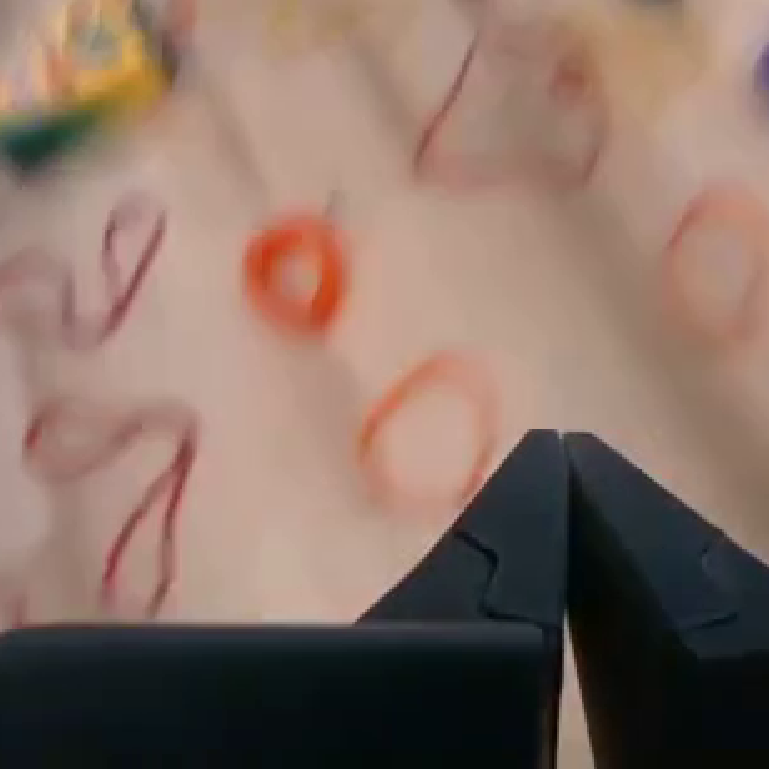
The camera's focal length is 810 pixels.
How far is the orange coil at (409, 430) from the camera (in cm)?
34.0
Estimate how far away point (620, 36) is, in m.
0.409
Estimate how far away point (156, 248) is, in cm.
39.7
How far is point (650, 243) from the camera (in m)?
0.354
